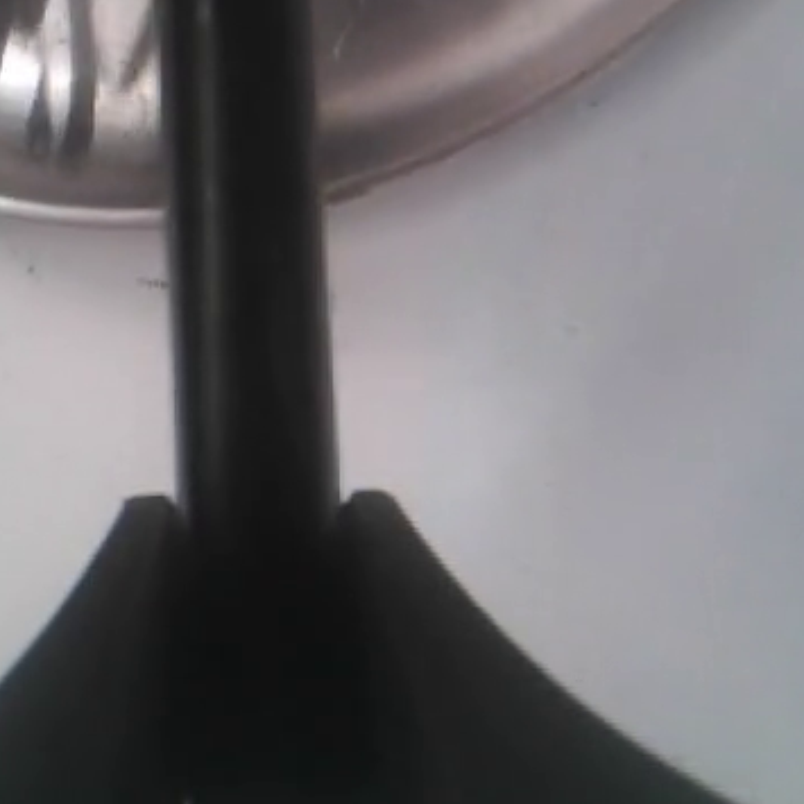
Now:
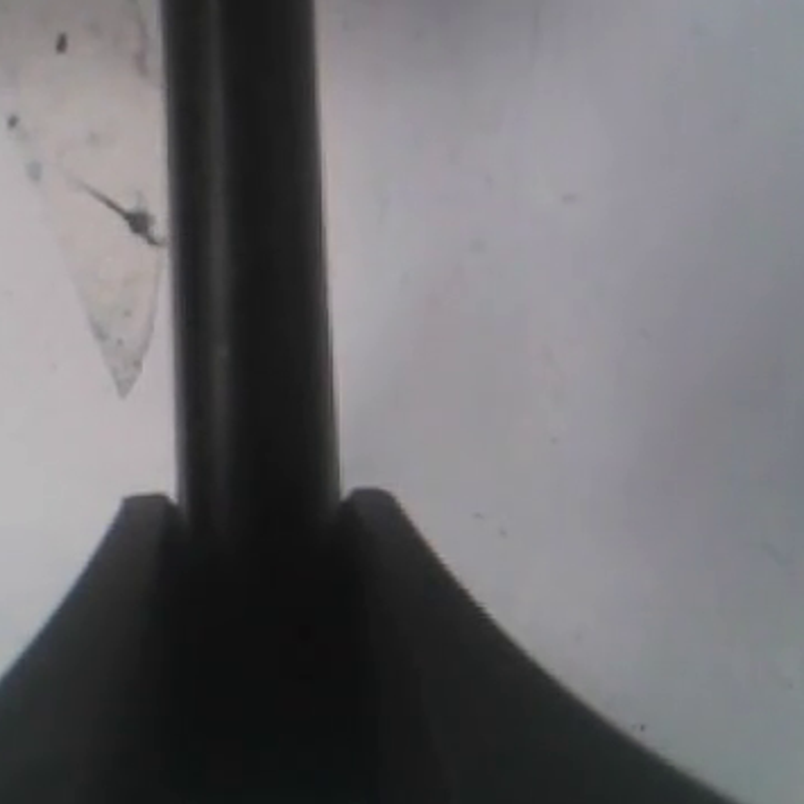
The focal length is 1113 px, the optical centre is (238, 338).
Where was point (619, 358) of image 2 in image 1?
[597, 457]
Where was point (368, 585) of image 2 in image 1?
on the gripper
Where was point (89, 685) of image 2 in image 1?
on the gripper
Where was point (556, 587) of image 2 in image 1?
[558, 624]
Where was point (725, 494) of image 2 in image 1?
[676, 556]
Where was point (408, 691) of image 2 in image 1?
on the gripper
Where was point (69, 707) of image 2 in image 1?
on the gripper
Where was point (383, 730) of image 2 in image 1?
on the gripper
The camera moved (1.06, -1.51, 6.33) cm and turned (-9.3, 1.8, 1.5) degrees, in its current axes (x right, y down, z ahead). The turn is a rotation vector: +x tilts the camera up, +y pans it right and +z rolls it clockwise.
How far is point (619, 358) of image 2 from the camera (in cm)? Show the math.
Same point in image 1: (597, 457)
Lens distortion: small
Corrected for the turn = (597, 457) rotated by (9.3, -1.8, -1.5) degrees = (558, 267)
Parallax in y = 267 - 358 = -91 px
Pixels from centre = 267 - 338 = -71 px
Depth = (focal length · move down - pixels from centre · move ahead) / parallax = (1113 · (-1.51) - (-71) · 6.33) / (-91) = (-1680.63 - (-449.43)) / (-91) = -1231.2 / (-91) = 13.5 cm
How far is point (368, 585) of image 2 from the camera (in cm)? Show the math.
Same point in image 1: it moves with the camera, so can't triangulate
Depth by eye ≈ 9.7 cm
